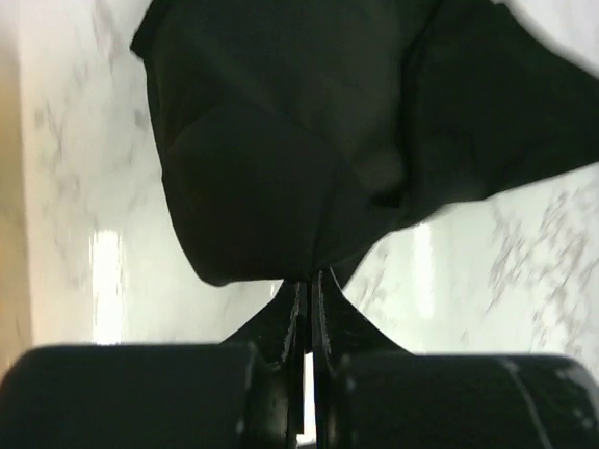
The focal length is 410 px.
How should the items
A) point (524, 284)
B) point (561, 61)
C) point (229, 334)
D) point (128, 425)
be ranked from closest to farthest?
point (128, 425) < point (229, 334) < point (561, 61) < point (524, 284)

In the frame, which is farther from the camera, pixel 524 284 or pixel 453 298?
pixel 524 284

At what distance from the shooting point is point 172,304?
336mm

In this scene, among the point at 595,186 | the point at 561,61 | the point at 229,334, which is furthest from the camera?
the point at 595,186

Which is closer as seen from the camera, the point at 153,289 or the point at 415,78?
the point at 153,289

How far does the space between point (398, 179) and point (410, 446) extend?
0.335 m

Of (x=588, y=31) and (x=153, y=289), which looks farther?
(x=588, y=31)

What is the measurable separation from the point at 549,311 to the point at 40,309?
19.72 inches

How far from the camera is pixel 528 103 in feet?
1.266

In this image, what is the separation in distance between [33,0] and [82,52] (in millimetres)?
49

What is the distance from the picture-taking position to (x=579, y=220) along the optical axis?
46.9 cm

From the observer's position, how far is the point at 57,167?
1.034 feet

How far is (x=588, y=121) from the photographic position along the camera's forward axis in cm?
39.3

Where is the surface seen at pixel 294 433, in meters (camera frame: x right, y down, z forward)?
(-0.001, 0.032, 0.063)

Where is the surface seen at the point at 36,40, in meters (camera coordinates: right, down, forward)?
(-0.200, -0.141, 0.314)

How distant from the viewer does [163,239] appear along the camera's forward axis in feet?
1.101

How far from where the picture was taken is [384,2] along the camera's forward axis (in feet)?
1.229

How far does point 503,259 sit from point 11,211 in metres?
0.456

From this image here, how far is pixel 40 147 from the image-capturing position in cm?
31.2

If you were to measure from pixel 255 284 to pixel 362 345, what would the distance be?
0.284 m

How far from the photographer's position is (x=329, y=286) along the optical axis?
4.57 inches

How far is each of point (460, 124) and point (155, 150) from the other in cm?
27.2

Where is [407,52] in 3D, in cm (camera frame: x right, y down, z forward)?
(10.3, -16.5, 38.3)
